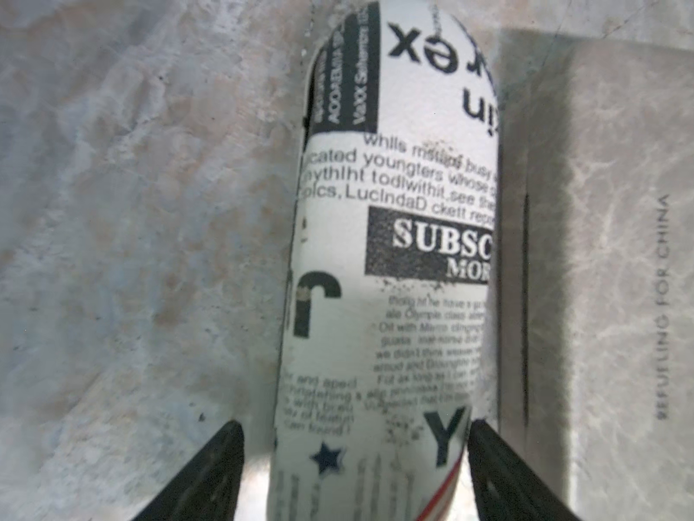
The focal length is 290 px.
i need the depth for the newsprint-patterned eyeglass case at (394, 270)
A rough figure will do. about 0.08 meters
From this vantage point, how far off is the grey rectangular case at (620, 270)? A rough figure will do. about 0.09 meters
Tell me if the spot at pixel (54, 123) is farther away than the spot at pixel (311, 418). yep
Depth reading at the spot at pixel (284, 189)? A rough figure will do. about 0.11 meters
